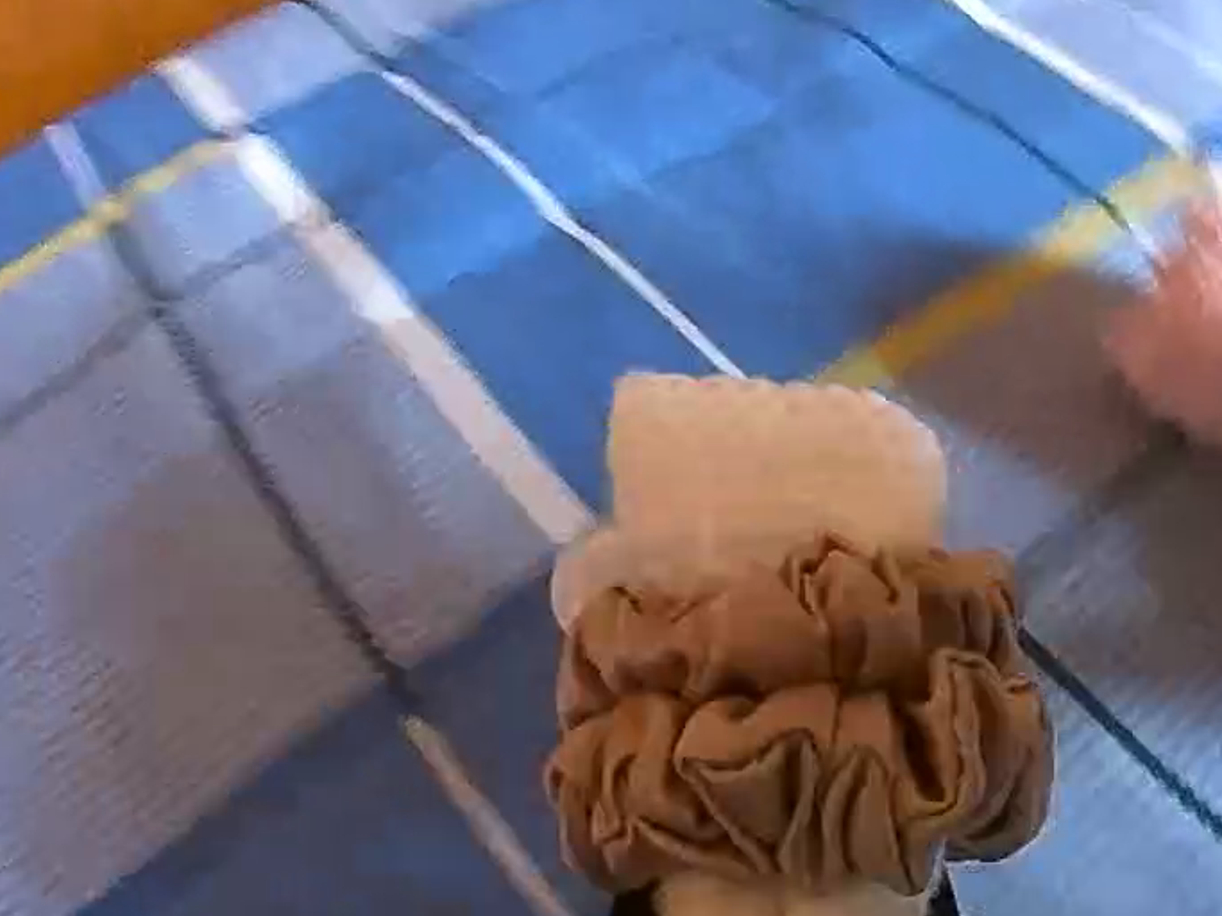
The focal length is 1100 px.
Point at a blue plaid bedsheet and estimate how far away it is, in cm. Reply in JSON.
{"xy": [4, 764], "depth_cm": 14.5}
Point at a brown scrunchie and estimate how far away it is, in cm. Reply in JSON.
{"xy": [831, 716], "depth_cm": 10.3}
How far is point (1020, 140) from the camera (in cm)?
23.0
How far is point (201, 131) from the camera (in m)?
0.23
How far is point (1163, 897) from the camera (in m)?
0.14
